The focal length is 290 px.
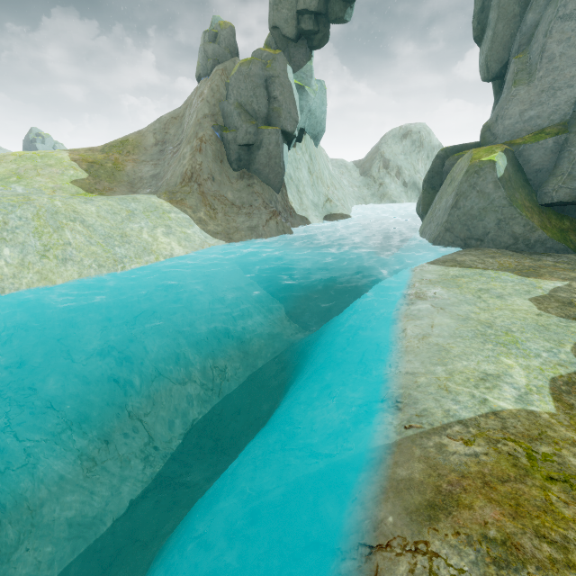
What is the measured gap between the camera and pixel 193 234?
1988cm

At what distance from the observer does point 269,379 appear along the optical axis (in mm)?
14477

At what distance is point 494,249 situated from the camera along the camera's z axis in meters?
16.4

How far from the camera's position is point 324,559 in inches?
151

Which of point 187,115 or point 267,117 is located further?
point 187,115

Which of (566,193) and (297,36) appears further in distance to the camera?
(297,36)

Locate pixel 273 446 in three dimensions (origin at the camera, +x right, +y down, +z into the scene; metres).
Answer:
(-0.33, 3.58, 6.49)

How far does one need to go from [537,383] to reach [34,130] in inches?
3189

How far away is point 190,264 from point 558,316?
1676 centimetres

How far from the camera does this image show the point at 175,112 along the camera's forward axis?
31094 mm

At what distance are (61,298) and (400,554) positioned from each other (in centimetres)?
1526

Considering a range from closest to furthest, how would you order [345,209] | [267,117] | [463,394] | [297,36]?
[463,394] < [267,117] < [297,36] < [345,209]

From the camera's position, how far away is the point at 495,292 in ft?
34.6

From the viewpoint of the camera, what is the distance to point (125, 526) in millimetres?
9227

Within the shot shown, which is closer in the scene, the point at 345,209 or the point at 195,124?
the point at 195,124

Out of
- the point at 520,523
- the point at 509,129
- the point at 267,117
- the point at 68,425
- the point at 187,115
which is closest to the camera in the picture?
the point at 520,523

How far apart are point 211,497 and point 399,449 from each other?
4177 mm

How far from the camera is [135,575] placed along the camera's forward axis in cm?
776

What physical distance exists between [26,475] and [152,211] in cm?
1528

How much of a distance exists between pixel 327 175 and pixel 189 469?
3224 centimetres

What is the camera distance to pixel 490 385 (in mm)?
5840

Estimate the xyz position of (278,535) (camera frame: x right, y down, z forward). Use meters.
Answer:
(-0.15, 3.92, 4.57)

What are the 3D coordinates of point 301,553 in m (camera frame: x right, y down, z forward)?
(0.19, 3.78, 4.09)
